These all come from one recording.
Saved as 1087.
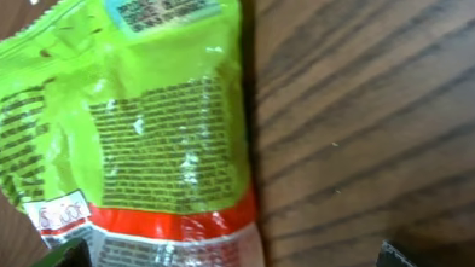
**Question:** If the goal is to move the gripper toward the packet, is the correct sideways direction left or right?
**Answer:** left

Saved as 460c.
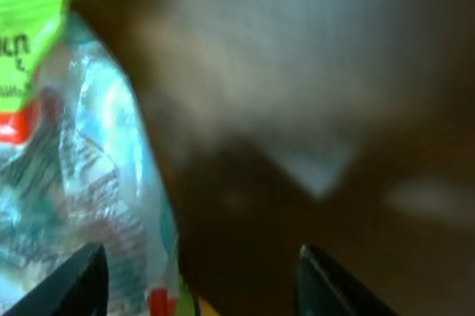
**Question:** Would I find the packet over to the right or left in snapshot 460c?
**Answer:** left

